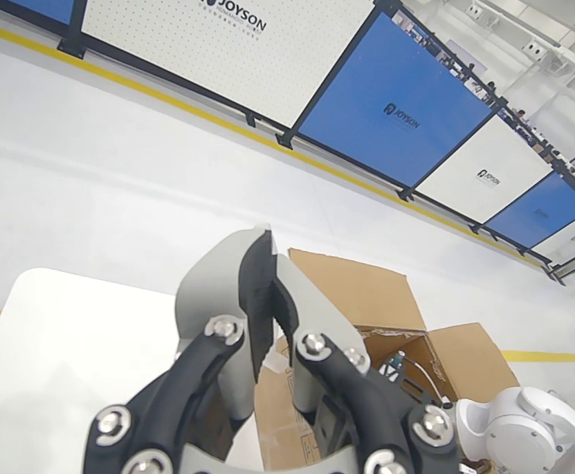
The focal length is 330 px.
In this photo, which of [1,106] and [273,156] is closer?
[1,106]

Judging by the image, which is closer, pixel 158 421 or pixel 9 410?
pixel 158 421

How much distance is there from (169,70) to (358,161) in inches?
64.17

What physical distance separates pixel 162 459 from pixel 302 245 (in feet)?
6.039

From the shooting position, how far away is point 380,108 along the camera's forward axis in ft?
8.320

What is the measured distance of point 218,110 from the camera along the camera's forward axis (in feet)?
7.756

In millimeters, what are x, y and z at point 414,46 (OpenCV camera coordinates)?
(825, -1245, 2236)

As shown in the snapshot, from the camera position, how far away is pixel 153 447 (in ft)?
0.201

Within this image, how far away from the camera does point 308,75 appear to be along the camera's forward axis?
2.250m

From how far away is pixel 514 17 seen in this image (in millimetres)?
4793

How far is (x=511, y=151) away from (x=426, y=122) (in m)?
0.963

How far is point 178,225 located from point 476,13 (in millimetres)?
5653

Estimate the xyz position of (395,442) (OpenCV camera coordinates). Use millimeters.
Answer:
(22, 41, 64)

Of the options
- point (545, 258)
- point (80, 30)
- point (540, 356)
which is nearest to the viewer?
point (80, 30)

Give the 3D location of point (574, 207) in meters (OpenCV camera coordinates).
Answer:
(3.137, -0.320, 3.654)

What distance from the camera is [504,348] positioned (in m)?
2.406

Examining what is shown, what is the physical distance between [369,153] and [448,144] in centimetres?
67.4

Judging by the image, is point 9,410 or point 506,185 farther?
point 506,185

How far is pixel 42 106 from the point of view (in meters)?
1.493

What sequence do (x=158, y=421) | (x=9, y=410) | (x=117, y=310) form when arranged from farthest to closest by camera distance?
(x=117, y=310), (x=9, y=410), (x=158, y=421)

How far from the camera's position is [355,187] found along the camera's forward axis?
9.084 ft

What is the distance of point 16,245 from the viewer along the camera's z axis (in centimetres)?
103.0
